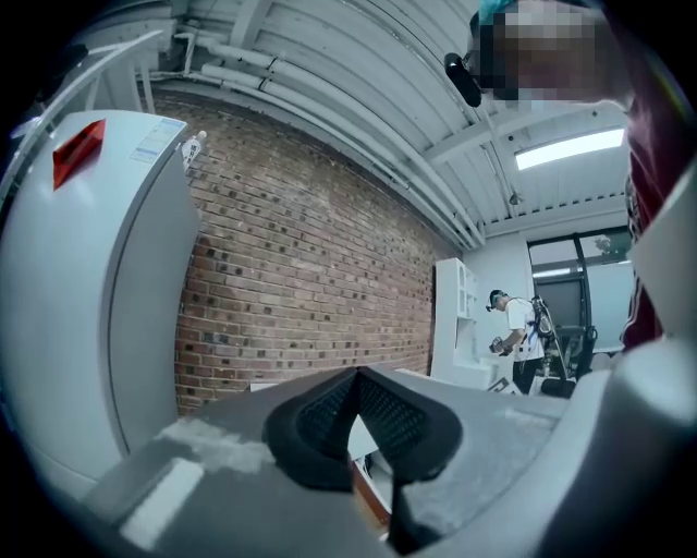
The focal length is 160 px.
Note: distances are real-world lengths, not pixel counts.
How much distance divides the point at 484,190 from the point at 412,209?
43.45 inches

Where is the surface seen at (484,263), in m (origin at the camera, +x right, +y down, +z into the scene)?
(2.197, -0.294, 2.277)

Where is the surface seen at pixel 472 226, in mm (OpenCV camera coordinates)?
(1612, -732, 1843)

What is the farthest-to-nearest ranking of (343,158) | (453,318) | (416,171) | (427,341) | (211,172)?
(427,341) > (453,318) > (416,171) > (343,158) > (211,172)

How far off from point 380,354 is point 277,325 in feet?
2.66

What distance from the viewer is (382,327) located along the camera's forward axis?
1248 mm

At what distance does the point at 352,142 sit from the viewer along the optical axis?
1.05m

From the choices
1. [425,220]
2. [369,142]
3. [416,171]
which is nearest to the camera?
[369,142]

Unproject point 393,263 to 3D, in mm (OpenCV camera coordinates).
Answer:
(373, -156, 1408)

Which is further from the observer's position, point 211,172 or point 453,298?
point 453,298

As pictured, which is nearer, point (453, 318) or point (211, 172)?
point (211, 172)

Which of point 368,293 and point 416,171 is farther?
point 416,171

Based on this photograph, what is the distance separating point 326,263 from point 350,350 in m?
0.60

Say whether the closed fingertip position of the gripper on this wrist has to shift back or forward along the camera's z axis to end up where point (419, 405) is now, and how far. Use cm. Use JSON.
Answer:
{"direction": "back", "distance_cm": 5.1}

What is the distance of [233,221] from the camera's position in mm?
726

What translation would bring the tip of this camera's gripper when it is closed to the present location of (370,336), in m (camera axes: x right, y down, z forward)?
(0.138, 0.355, 1.062)

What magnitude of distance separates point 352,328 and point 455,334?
109.1 centimetres

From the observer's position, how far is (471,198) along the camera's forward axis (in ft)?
6.03

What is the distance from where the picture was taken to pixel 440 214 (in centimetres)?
184.2

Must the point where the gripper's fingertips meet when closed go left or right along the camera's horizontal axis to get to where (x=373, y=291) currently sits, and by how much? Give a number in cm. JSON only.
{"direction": "right", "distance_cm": 15.7}

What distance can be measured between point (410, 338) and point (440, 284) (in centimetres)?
68.7

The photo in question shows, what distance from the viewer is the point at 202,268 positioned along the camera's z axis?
2.044 ft

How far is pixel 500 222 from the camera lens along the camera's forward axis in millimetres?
2051

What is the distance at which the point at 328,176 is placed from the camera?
3.622ft

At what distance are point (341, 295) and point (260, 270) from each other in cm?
51.2

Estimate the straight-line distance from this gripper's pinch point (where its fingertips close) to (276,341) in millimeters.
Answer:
840

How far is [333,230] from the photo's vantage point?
3.552ft
